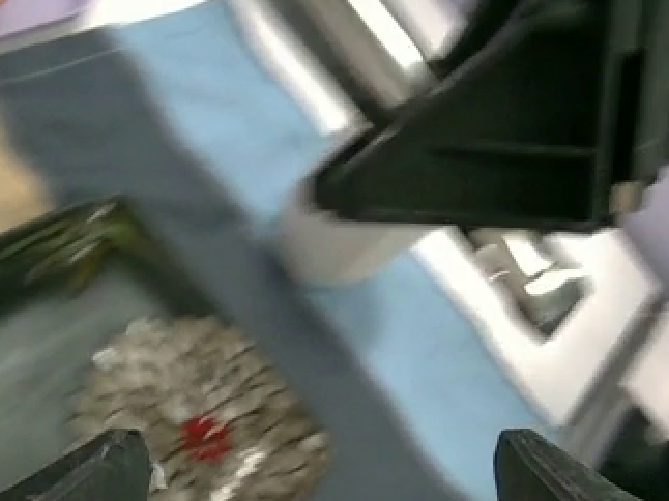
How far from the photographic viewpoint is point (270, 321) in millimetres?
482

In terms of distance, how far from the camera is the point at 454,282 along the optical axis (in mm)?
606

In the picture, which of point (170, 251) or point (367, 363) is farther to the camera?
point (367, 363)

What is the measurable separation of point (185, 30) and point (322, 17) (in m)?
0.35

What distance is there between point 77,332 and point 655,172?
278 mm

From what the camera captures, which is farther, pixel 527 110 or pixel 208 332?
pixel 208 332

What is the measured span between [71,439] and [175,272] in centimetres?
11.1

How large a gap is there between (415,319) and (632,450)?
210 millimetres

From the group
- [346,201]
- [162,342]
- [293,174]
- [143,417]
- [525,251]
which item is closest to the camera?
[346,201]

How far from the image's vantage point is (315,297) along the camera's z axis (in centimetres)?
51.6

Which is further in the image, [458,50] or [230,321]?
[230,321]

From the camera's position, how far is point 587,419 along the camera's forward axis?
621 millimetres

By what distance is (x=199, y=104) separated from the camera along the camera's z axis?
0.55m

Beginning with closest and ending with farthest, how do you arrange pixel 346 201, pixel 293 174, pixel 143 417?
pixel 346 201, pixel 143 417, pixel 293 174

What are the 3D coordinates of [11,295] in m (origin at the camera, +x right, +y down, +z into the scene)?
(-0.153, 0.022, 0.387)

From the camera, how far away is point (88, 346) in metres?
0.40

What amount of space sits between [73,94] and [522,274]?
30.7 cm

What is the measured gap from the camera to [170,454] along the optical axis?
1.293ft

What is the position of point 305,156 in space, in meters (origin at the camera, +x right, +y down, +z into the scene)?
(-0.020, -0.064, 0.581)

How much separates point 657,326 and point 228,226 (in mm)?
456

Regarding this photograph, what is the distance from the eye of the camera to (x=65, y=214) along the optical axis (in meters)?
0.42

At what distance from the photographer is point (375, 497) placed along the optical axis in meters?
0.46

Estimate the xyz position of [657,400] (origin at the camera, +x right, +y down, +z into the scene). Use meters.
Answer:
(0.282, 0.130, 0.688)
